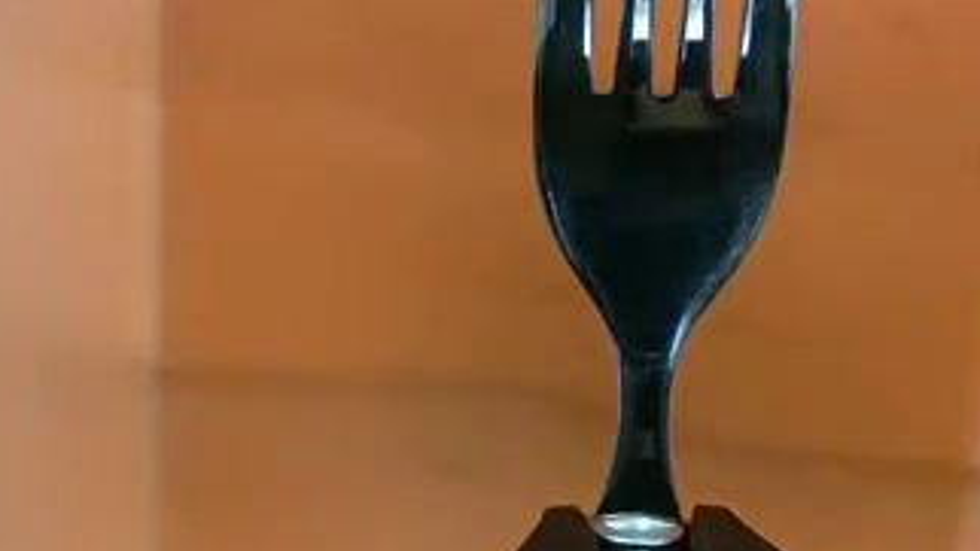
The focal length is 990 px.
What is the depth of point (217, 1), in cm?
12.2
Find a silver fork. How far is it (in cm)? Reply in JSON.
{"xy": [661, 159], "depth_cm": 10.2}
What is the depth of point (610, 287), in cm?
10.4
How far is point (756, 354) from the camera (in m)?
0.12
